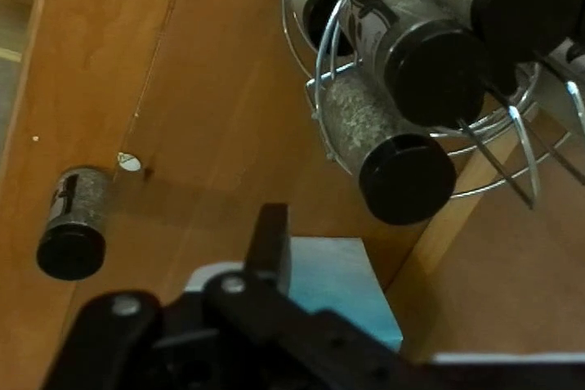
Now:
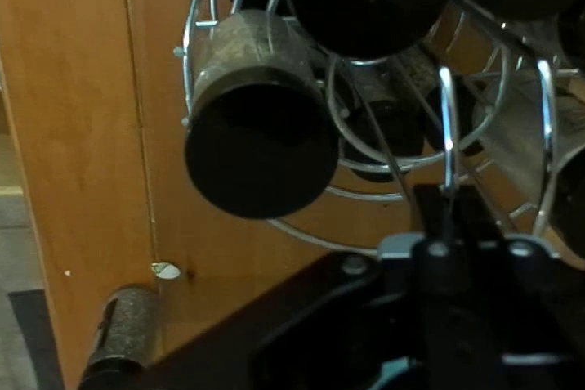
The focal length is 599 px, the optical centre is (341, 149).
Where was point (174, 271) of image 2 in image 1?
[136, 165]
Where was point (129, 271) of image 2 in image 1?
[94, 153]
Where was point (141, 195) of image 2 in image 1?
[136, 90]
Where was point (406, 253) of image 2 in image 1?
on the gripper
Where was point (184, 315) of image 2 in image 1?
[126, 206]
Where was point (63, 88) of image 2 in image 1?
out of view
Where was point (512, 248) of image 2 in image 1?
on the gripper
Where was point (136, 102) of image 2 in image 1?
[167, 8]
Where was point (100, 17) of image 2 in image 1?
out of view
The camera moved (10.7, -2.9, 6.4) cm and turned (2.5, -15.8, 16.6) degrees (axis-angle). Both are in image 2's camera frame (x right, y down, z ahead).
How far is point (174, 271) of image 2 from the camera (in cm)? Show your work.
Same point in image 1: (136, 165)
Lens distortion: small
Corrected for the turn = (136, 165) rotated by (-2.5, 15.8, -16.6) degrees = (322, 222)
Parallax in x = 322 - 174 = 148 px
Pixels from centre = 322 - 341 = -19 px
Depth = (focal length × move right - pixels from centre × move ahead) / parallax = (599 × 10.7 - (-19) × 6.4) / 148 = (6409.3 - (-121.6)) / 148 = 6530.9 / 148 = 44.1 cm
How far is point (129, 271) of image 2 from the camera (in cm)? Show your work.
Same point in image 1: (94, 153)
Lens distortion: small
Corrected for the turn = (94, 153) rotated by (-2.5, 15.8, -16.6) degrees = (283, 221)
Parallax in x = 283 - 129 = 154 px
Pixels from centre = 283 - 341 = -58 px
Depth = (focal length × move right - pixels from centre × move ahead) / parallax = (599 × 10.7 - (-58) × 6.4) / 154 = (6409.3 - (-371.2)) / 154 = 6780.5 / 154 = 44.0 cm
